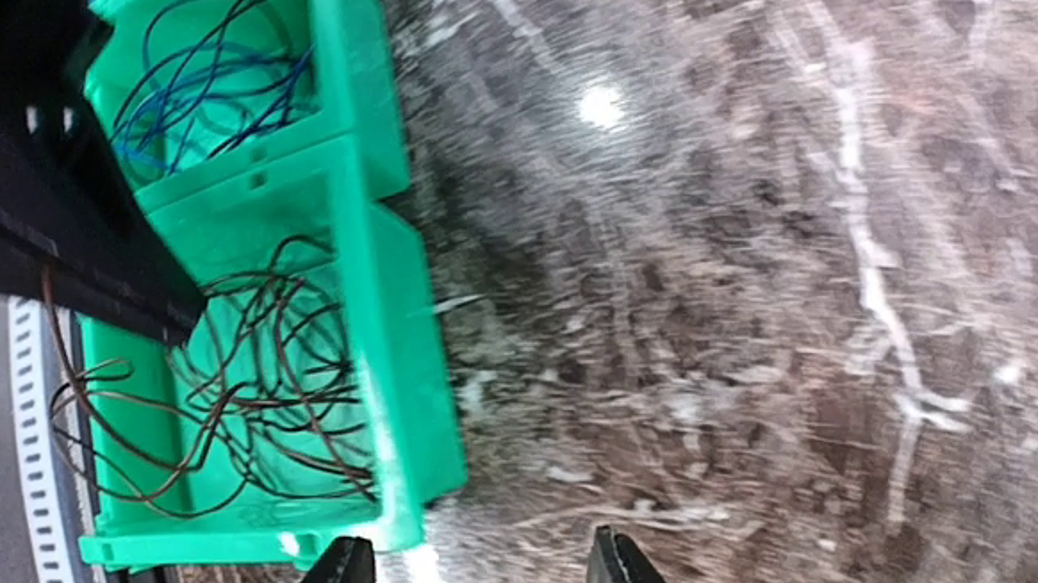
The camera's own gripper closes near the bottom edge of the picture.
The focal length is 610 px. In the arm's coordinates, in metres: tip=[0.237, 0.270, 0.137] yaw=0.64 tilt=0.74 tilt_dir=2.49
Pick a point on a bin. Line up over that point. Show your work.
Bin: at (380, 271)
Going straight down, the gripper lands at: (565, 480)
Gap right in the image ≈ -0.045 m
Gap up in the image ≈ 0.067 m
Image right, in the arm's axes = (cos(yaw), sin(yaw)) = (cos(0.64), sin(0.64)) = (0.802, 0.597)
Image up, in the arm's axes = (-sin(yaw), cos(yaw)) = (-0.597, 0.802)
Move = gap right * image right + gap up * image up = -0.045 * (0.802, 0.597) + 0.067 * (-0.597, 0.802) = (-0.076, 0.027) m
New position = tip + move = (0.237, 0.270) + (-0.076, 0.027) = (0.161, 0.297) m
Distance to move = sqrt((-0.076)^2 + 0.027^2) = 0.081 m
Lined up already (within 0.02 m)? 0.081 >= 0.02, so no
